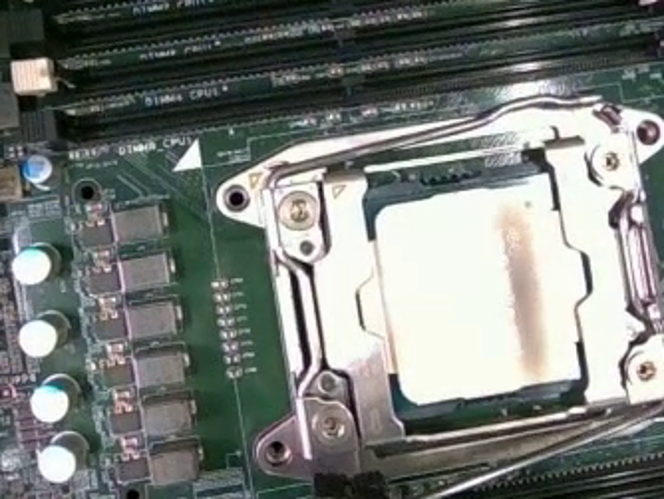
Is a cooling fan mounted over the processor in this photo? No, it's uncovered.
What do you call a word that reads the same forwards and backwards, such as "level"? A palindrome
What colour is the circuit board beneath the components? The circuit board is dark green.
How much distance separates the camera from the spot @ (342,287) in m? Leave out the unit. 0.169
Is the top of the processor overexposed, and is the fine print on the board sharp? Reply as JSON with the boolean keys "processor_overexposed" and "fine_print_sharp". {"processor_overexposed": true, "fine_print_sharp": false}
